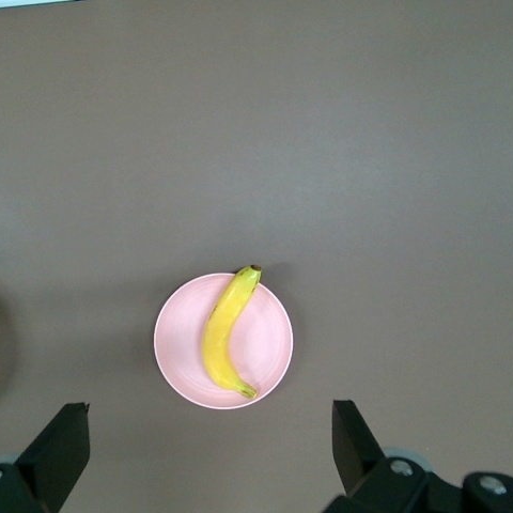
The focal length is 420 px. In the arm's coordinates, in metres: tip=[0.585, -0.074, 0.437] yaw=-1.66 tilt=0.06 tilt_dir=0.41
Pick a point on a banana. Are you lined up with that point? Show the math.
Banana: at (236, 296)
Where the gripper would land: (236, 284)
Error right in the image ≈ 0.000 m
Error up in the image ≈ -0.016 m
Image right, in the arm's axes = (cos(yaw), sin(yaw)) = (cos(-1.66), sin(-1.66)) = (-0.089, -0.996)
Image up, in the arm's axes = (-sin(yaw), cos(yaw)) = (0.996, -0.089)
Move = error right * image right + error up * image up = 0.000 * (-0.089, -0.996) + (-0.016) * (0.996, -0.089) = (-0.016, 0.001) m
Goal = tip + move = (0.585, -0.074) + (-0.016, 0.001) = (0.569, -0.073) m
Length of the move = sqrt((-0.016)^2 + 0.001^2) = 0.016 m
Lined up (within 0.02 m)? 0.016 < 0.02, so yes
